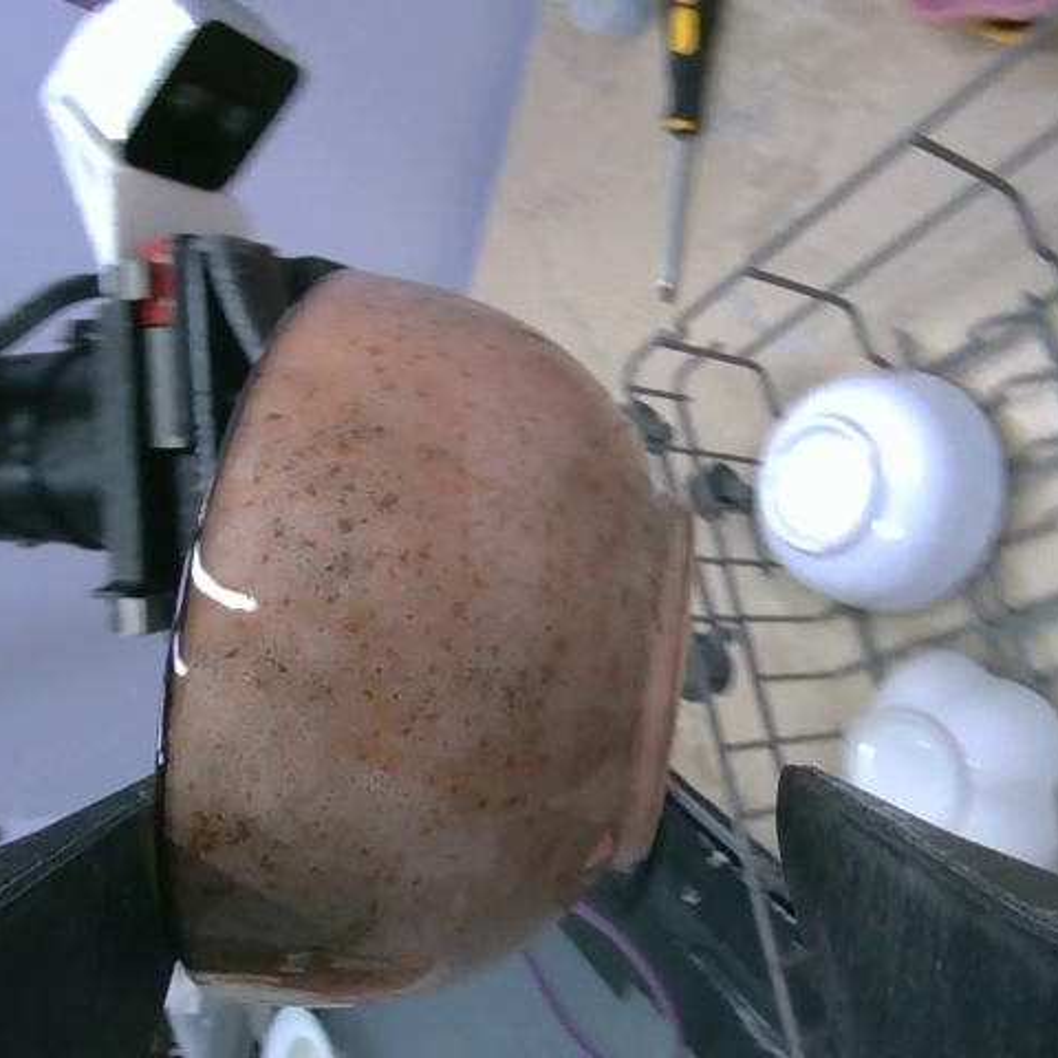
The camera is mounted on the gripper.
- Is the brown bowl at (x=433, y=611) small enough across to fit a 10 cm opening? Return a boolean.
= True
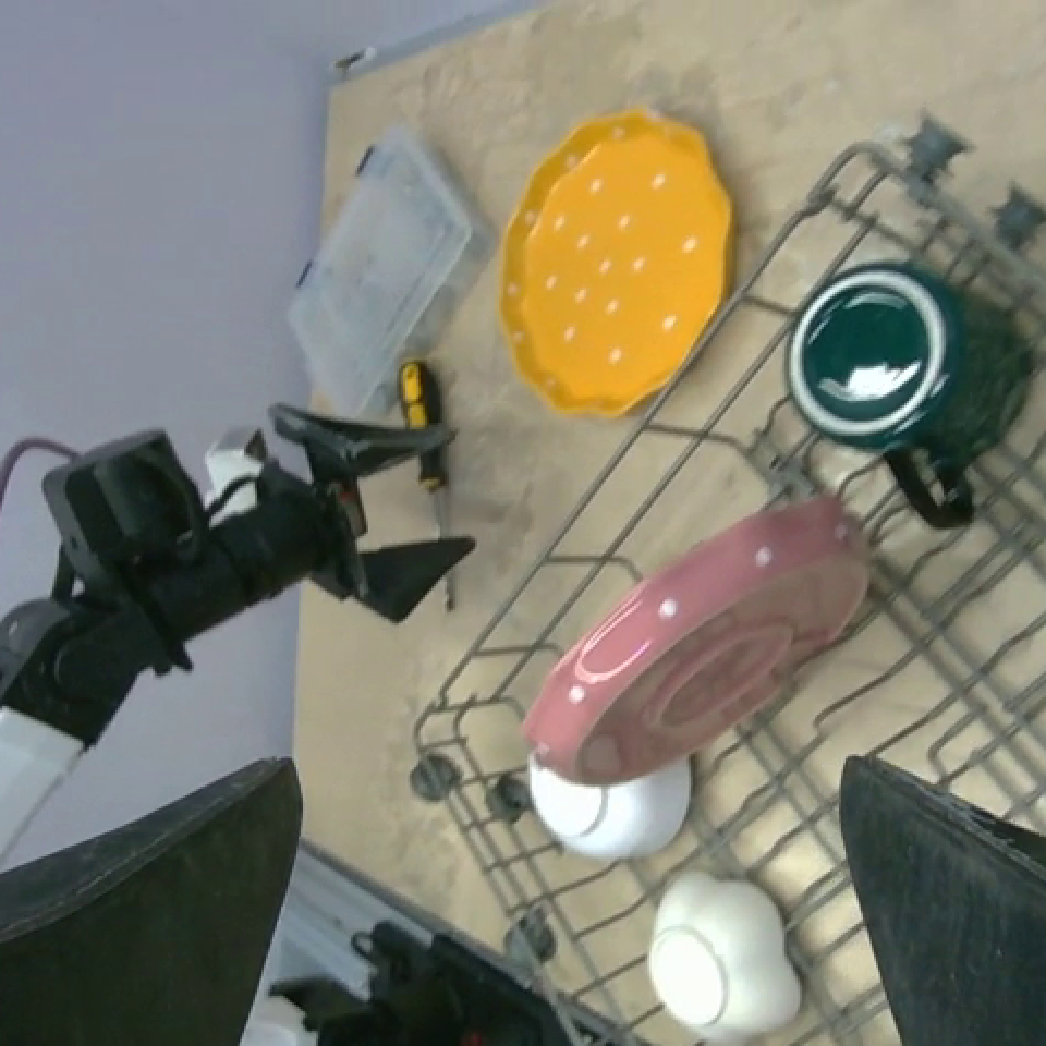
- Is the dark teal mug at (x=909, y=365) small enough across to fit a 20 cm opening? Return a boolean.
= True
